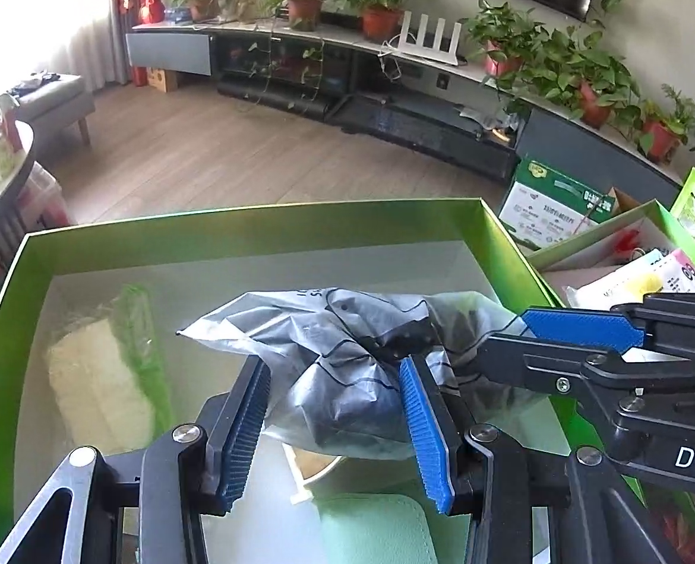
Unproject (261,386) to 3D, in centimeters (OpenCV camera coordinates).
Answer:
(-2.5, 3.1, 10.3)

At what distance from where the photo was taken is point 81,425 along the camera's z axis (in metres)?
0.13

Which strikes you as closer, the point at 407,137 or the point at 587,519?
the point at 587,519

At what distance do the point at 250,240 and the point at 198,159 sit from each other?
1.20 meters

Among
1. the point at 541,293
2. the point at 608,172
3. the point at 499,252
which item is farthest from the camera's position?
the point at 608,172

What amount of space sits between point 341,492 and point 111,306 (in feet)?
0.49

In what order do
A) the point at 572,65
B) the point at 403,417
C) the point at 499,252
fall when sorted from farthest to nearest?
1. the point at 572,65
2. the point at 499,252
3. the point at 403,417

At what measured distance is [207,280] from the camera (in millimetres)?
190

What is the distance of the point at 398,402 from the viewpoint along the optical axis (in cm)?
11.4

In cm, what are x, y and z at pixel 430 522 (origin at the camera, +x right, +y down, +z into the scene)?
(3.7, 10.6, 13.4)

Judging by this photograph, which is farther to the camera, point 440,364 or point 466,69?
point 466,69

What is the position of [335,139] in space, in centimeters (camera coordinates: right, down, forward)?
(-4.3, -55.4, 135.5)

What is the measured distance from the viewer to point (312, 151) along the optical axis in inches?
50.47

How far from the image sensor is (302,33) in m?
1.15

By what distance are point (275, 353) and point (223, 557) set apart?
103mm

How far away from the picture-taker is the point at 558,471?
0.07 meters

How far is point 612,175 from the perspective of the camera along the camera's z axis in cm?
96.7

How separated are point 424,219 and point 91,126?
182.3 centimetres

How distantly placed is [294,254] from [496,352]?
0.395 ft

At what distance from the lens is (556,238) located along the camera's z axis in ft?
3.34

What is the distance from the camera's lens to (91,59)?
142.5cm

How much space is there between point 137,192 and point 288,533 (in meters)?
1.21

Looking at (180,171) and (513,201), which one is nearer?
(513,201)
